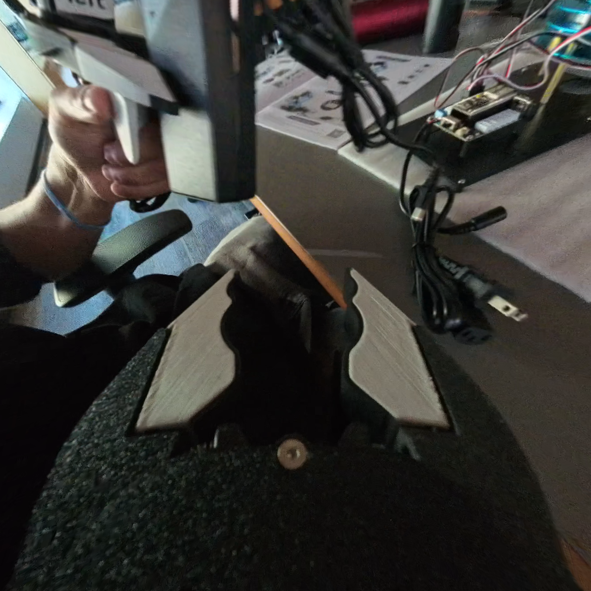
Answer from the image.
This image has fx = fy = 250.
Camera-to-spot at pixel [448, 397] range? 2.6 in.
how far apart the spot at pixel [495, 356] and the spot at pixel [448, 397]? 4.9 in.
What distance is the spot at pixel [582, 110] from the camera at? 9.8 in.
